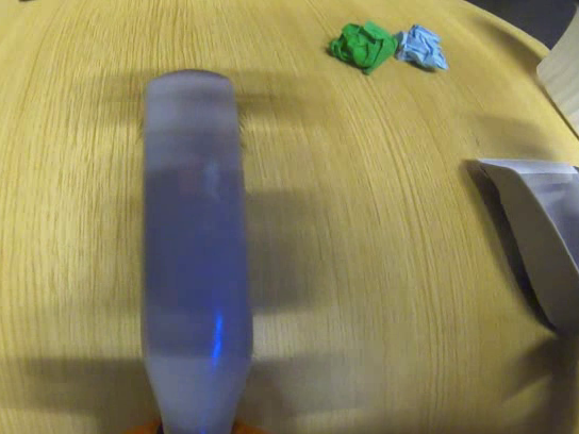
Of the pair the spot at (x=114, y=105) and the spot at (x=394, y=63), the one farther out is the spot at (x=394, y=63).
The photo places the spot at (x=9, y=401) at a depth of 9.7 cm.
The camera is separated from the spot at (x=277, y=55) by 20.7 cm.
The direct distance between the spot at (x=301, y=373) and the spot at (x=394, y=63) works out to 25.3 cm.
